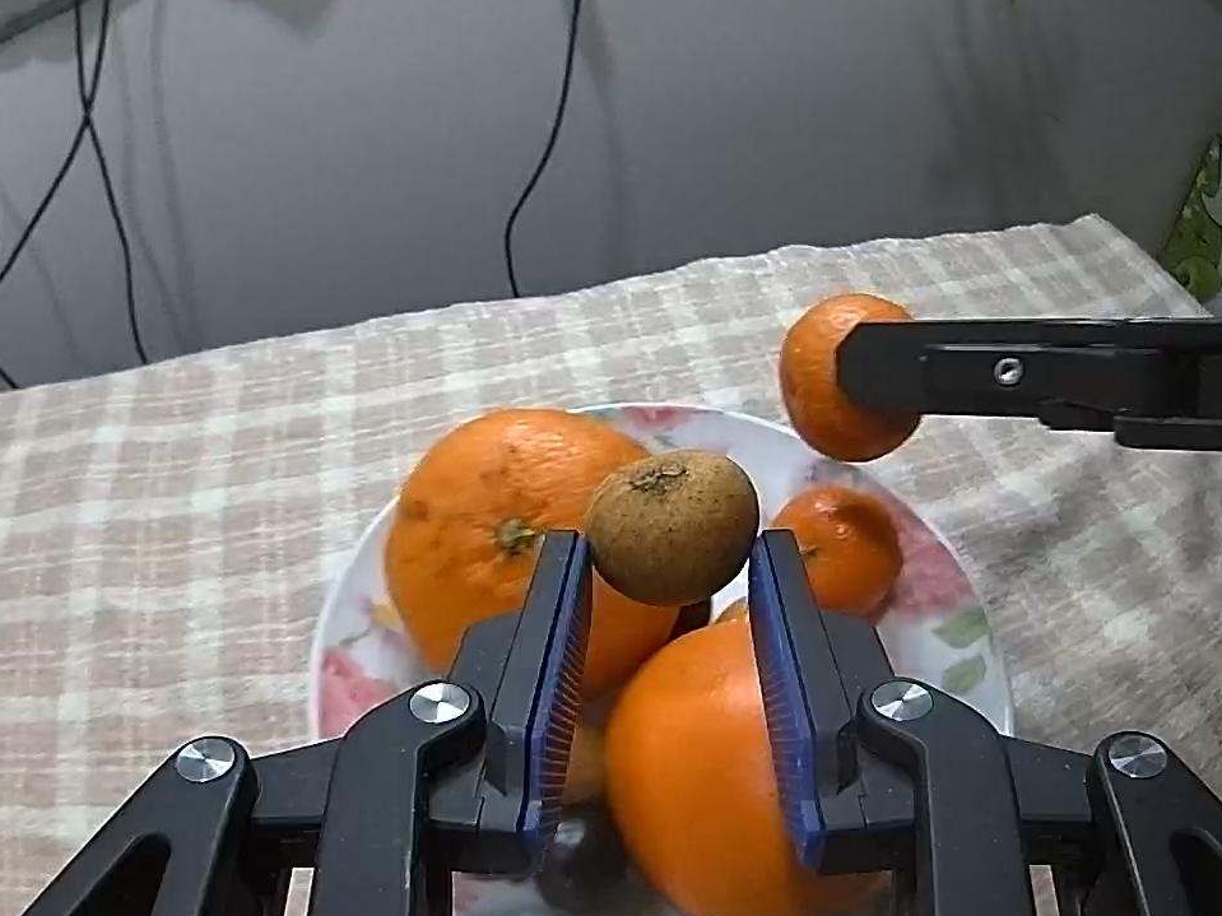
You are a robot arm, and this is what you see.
Edge to edge, the brown kiwi at (x=668, y=520) spans 27 mm.
Measured from the camera, the brown kiwi at (x=668, y=520) is 116 mm away.
